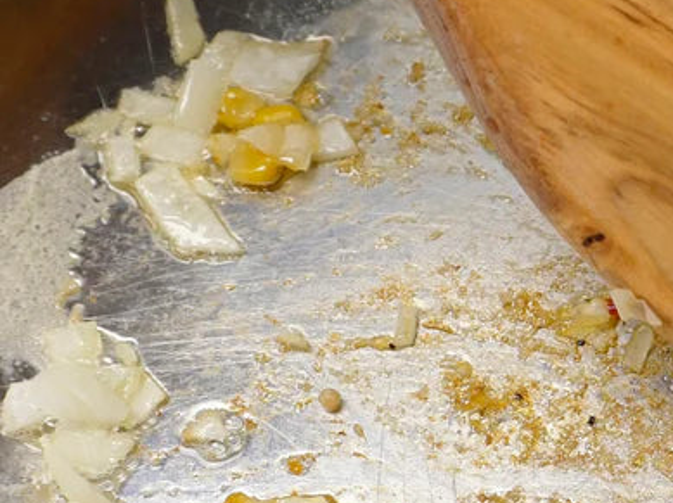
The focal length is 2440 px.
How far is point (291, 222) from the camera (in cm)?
35.2
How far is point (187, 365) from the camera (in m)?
0.340
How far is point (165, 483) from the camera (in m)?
0.330
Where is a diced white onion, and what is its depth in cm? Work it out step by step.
Pixel: (184, 215)
Endpoints: (142, 175), (234, 256)
Span in the image = √((234 − 142)² + (256 − 175)²) = 123 px
Physical span ≈ 1.8 cm
Distance = focal length × physical span / span in the image = 2440 × 1.8 / 123 = 35.7 cm
